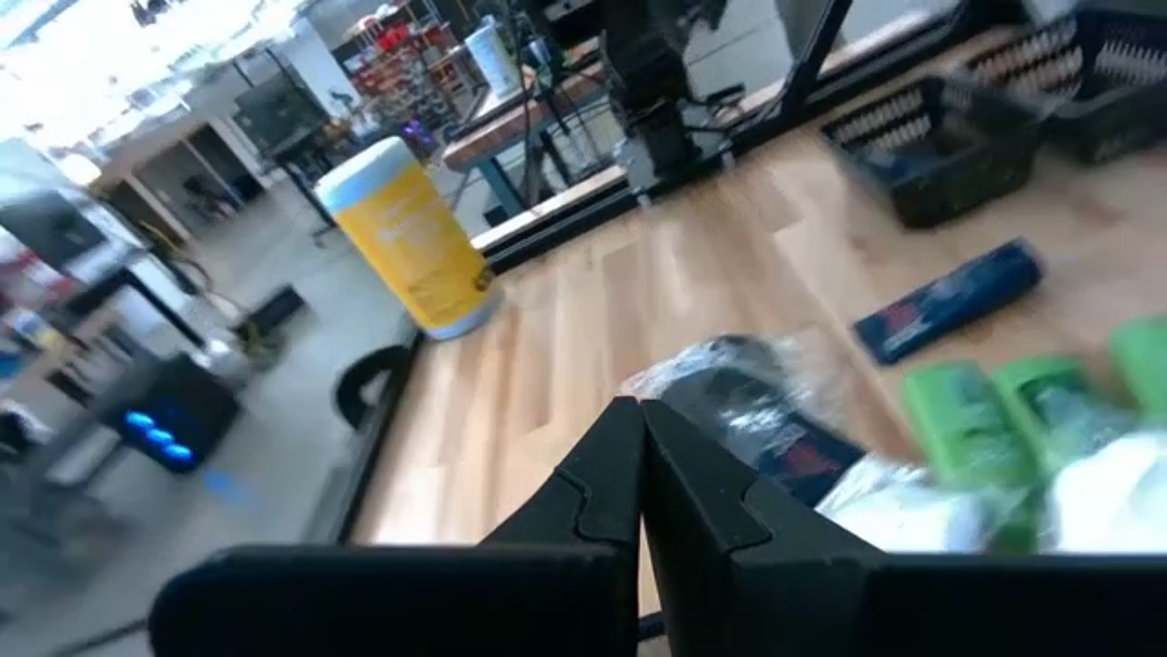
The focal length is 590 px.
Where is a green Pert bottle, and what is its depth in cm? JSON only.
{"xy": [978, 453], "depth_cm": 26.0}
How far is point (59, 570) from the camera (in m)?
2.908
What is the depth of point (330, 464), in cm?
258.2
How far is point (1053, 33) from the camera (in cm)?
47.7
